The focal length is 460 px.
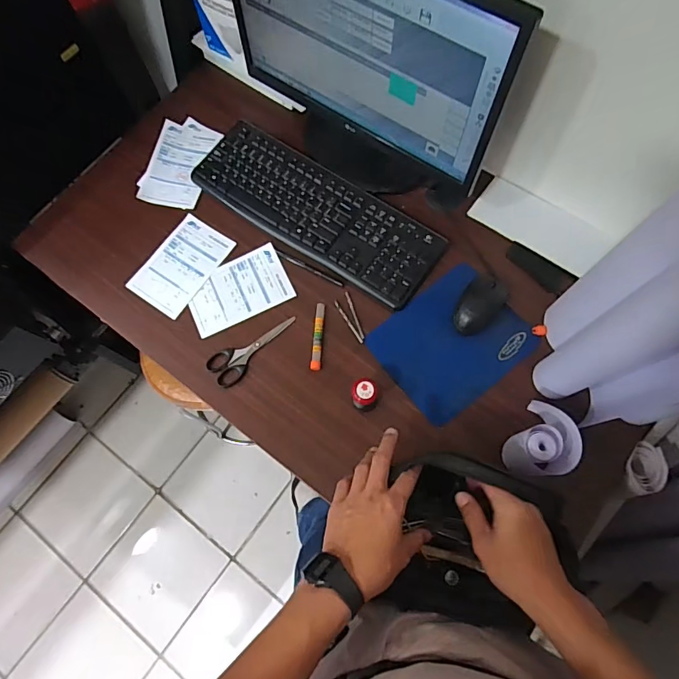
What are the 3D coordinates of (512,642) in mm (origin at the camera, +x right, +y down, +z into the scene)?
(174, 306, 460)

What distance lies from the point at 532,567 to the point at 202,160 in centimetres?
77.2

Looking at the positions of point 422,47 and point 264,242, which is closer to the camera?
point 422,47

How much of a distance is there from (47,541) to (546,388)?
4.844ft

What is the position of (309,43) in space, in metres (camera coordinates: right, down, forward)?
(-0.043, -0.425, 0.654)

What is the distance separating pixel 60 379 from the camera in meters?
1.144

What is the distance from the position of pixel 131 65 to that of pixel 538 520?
1.234 m

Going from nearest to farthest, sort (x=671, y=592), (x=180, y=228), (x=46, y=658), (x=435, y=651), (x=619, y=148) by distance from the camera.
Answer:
1. (x=435, y=651)
2. (x=619, y=148)
3. (x=180, y=228)
4. (x=671, y=592)
5. (x=46, y=658)

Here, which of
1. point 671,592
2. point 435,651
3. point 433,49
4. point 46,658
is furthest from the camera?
point 46,658

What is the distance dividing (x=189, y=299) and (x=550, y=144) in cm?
60.3

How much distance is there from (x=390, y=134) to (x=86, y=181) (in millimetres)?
535

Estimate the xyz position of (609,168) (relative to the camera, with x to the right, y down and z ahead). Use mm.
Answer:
(397, -251, 670)

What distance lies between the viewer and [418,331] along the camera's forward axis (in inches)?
27.25

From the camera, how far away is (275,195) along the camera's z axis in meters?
0.774

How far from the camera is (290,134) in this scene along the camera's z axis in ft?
2.754

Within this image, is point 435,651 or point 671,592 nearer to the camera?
point 435,651

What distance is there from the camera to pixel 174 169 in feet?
2.683

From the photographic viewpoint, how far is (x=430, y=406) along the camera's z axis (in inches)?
26.13

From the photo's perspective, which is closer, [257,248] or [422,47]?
[422,47]

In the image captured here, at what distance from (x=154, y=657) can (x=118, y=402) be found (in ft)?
2.401

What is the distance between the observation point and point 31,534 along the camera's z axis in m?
1.381

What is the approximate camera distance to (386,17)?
54.1 centimetres

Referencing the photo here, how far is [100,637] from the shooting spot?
4.223 feet
